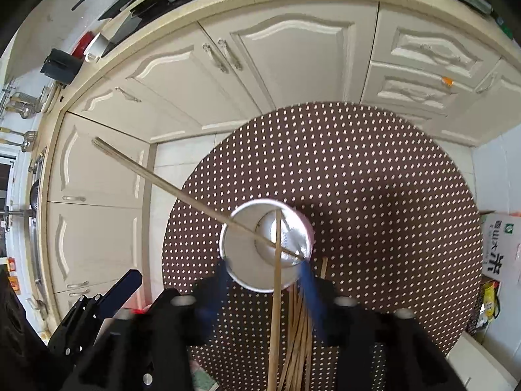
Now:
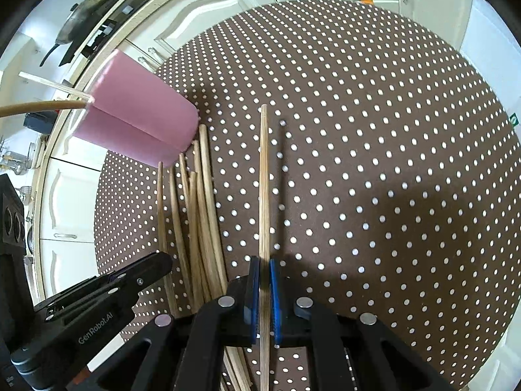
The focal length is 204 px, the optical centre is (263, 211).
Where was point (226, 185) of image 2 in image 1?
hidden
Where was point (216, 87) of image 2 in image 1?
[333, 218]
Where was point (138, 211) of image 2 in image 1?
hidden
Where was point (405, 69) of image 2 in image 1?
[441, 260]
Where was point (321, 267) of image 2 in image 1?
hidden
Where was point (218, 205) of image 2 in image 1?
hidden
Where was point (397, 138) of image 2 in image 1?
[410, 302]
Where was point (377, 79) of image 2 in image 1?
[423, 265]
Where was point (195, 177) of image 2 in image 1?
hidden
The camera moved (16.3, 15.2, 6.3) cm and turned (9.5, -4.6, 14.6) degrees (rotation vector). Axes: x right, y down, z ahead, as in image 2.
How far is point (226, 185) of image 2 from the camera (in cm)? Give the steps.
Match in image 1: hidden, so can't triangulate
Depth by eye ≈ 15.8 cm
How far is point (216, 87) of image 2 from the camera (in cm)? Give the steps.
Match in image 1: (333, 218)
Lens distortion: too large to triangulate
Depth by eye ≈ 17.9 cm
